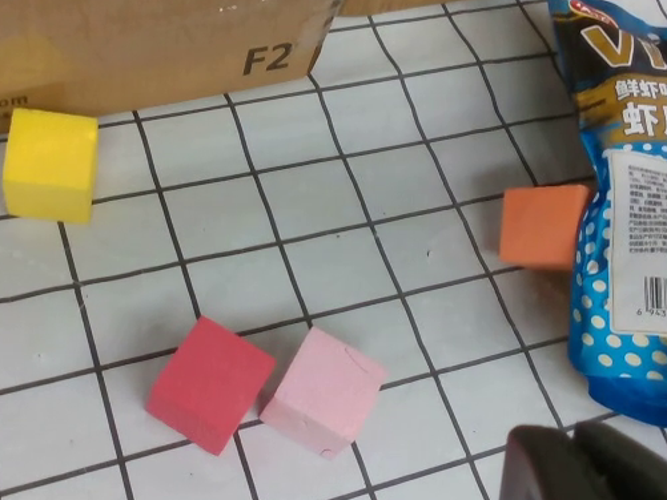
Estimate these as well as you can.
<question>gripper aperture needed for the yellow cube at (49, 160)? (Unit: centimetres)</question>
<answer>3.6 cm</answer>
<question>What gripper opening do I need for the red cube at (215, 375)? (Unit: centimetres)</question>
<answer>3.5 cm</answer>
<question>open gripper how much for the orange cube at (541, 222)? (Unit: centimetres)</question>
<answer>3.4 cm</answer>
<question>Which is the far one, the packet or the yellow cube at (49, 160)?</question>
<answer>The packet</answer>
